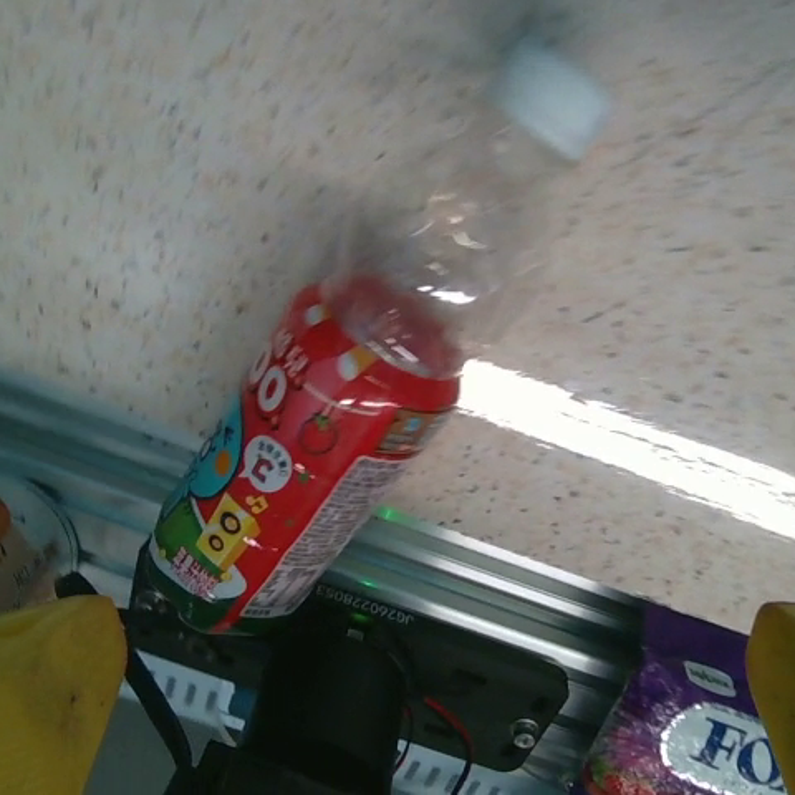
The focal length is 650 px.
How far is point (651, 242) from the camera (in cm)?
20.7
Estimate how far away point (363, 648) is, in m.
0.27
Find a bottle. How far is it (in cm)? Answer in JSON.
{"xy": [348, 390], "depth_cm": 17.5}
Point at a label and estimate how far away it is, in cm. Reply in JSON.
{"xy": [327, 423], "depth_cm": 17.9}
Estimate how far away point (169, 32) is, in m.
0.20
